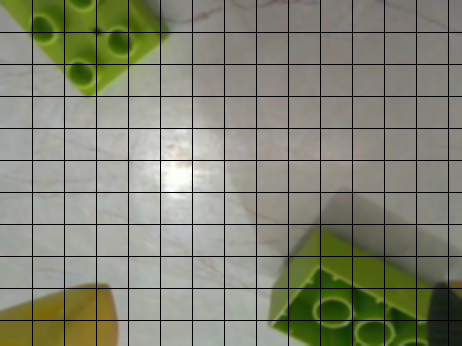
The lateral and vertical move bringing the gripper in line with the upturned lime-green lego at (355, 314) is 28 millimeters to the right and 58 millimeters down.
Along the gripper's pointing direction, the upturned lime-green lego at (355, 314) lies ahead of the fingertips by 53 millimeters.
